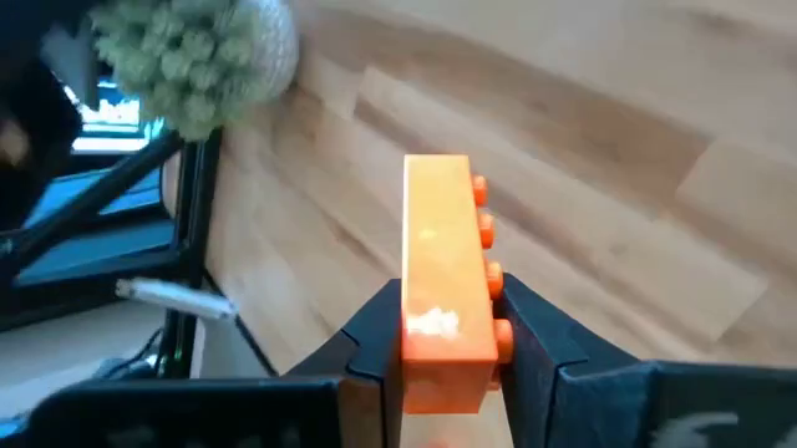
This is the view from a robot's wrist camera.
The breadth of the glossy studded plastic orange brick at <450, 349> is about 0.019 m.
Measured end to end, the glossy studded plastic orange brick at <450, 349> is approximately 0.068 m.
